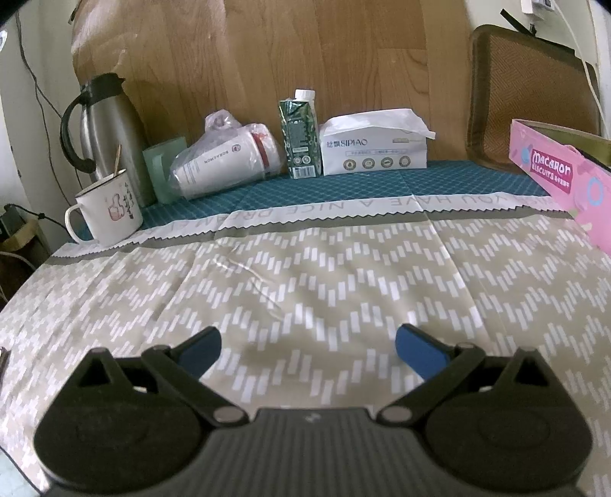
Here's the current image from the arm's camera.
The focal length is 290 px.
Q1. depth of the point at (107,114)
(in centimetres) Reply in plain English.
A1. The point at (107,114) has a depth from the camera of 32.8 cm.

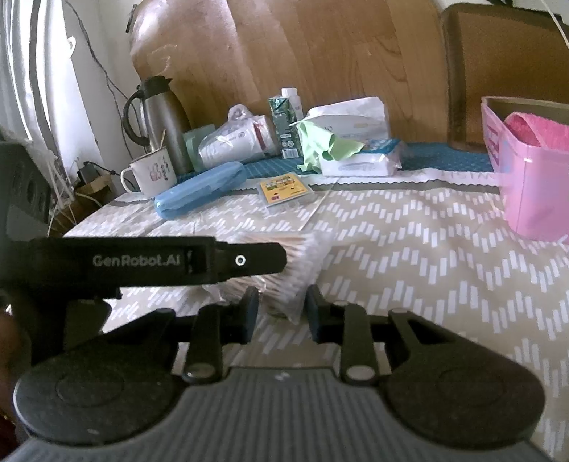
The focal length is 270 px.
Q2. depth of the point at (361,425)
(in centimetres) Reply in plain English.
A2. The point at (361,425) has a depth from the camera of 3.8 cm.

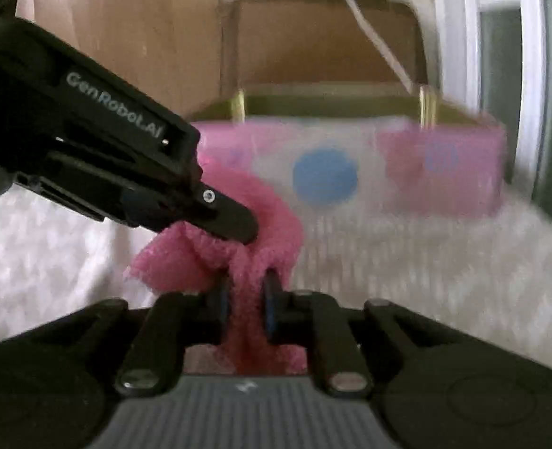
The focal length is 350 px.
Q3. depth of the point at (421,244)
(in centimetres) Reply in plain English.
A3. The point at (421,244) has a depth from the camera of 22.6 cm.

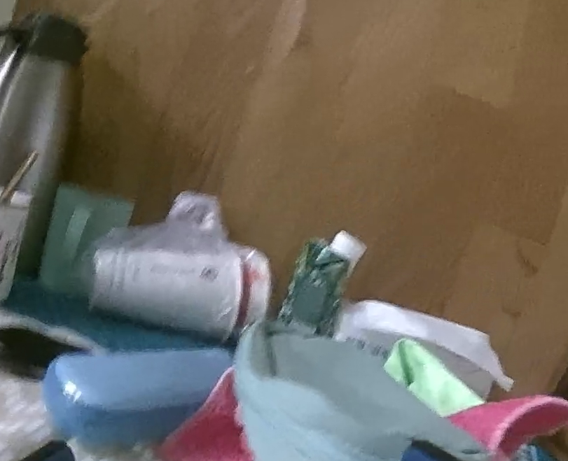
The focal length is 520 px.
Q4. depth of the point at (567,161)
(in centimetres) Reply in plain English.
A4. The point at (567,161) has a depth from the camera of 50.2 cm.

